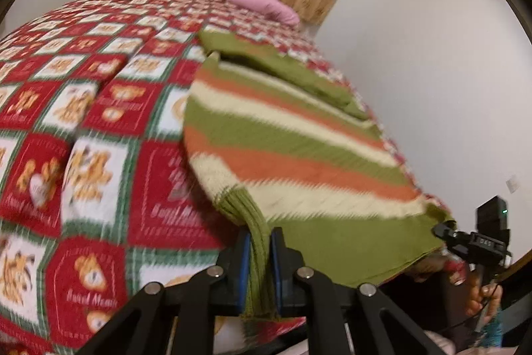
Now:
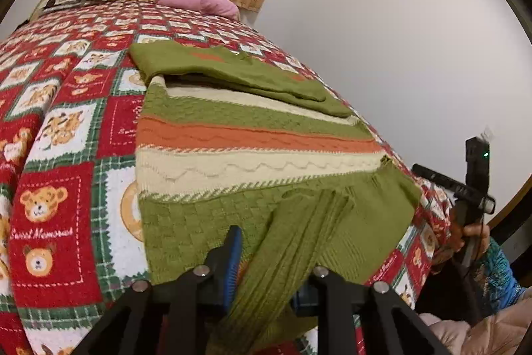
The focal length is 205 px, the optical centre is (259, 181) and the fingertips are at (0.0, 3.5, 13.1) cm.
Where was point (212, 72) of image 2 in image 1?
[254, 59]
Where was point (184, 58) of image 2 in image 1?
[237, 46]
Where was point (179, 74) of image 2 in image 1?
[231, 56]
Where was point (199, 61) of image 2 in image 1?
[247, 50]
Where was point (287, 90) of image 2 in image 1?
[311, 86]
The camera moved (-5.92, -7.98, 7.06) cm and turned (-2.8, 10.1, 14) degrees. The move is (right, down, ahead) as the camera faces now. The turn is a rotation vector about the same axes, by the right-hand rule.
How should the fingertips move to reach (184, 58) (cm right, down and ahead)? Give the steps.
Match in image 1: (237, 46)
Lens distortion: noticeable, but triangulation still works here
With the camera's turn undone = (237, 46) rotated by (2.8, -10.1, -14) degrees = (161, 39)
Disparity in x = 161 - 184 = -23 px
Pixels from centre = 161 - 259 = -98 px
Depth = (focal length * move right - pixels from centre * move ahead) / disparity = (205 * (-5.92) - (-98) * 7.06) / (-23) = (-1213.6 - (-691.88)) / (-23) = -521.72 / (-23) = 22.7 cm
Right of the camera ~ -10.1 cm
Down from the camera ~ -16.6 cm
Offset = (right, down, depth) - fingertips = (-10.1, -16.6, 22.7) - (0.0, 3.5, 13.1) = (-10.1, -20.1, 9.6) cm
Between the fingers? no
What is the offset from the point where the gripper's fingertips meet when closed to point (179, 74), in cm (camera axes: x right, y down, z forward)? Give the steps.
Match in image 1: (231, 56)
Lens distortion: too large to triangulate
Depth ~ 19.8 cm
Right of the camera ~ -9.1 cm
Down from the camera ~ -12.2 cm
Offset = (right, down, depth) - fingertips = (-9.1, -12.2, 19.8) - (0.0, 3.5, 13.1) = (-9.1, -15.7, 6.7) cm
Between the fingers? no
